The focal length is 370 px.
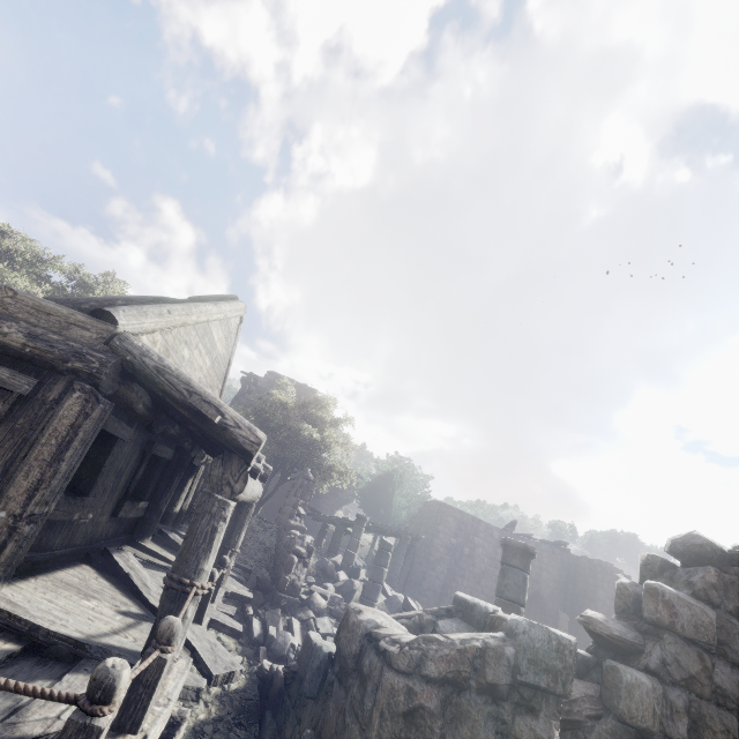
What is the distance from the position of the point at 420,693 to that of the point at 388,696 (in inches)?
8.9

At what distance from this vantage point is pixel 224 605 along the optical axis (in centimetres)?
696

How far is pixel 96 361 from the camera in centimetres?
465

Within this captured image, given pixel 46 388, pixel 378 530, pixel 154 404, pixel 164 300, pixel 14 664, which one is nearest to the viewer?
pixel 14 664

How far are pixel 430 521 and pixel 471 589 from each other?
14.8 ft

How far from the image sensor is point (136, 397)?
580cm

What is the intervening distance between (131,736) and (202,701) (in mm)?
4523

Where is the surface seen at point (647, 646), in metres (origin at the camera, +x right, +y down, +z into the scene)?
(2.68, 2.67, 3.57)

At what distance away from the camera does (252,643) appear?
829 cm

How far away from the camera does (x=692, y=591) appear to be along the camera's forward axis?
3.83 m

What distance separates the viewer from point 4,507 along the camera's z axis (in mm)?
3883

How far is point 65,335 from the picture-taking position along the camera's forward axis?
478 centimetres

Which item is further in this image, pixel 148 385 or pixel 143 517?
pixel 143 517

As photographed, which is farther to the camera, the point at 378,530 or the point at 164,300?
the point at 378,530

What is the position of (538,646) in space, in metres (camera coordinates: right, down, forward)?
(1.28, 2.08, 2.79)

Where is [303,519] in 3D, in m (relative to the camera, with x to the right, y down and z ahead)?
(-2.68, 6.05, 14.94)

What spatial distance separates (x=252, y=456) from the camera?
16.0ft

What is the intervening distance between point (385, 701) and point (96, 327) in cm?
528

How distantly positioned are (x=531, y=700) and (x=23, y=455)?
5.50 m

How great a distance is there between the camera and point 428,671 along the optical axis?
2.57 meters

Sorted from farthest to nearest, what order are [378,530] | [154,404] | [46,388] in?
[378,530]
[154,404]
[46,388]

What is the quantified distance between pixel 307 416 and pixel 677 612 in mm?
18207
